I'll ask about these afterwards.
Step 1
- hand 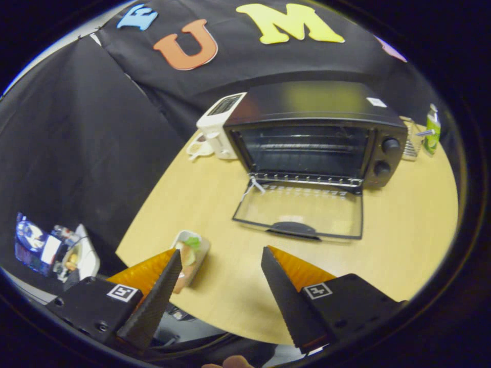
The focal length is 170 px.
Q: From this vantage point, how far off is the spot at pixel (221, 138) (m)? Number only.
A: 0.424
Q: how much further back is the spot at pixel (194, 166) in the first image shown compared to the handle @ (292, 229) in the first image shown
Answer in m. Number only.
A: 0.283
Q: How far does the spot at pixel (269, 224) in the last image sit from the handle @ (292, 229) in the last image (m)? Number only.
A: 0.052
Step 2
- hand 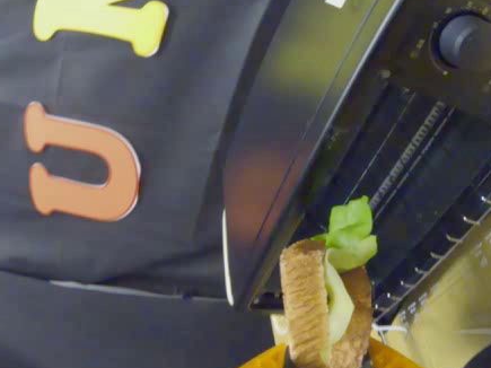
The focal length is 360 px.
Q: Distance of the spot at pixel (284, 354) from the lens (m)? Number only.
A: 0.121
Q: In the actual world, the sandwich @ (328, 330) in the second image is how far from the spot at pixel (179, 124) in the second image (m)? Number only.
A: 0.624
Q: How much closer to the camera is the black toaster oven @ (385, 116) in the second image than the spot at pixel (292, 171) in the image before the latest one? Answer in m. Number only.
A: 0.171
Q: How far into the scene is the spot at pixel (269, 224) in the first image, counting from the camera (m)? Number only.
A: 0.331
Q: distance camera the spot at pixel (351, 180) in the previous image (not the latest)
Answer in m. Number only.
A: 0.304
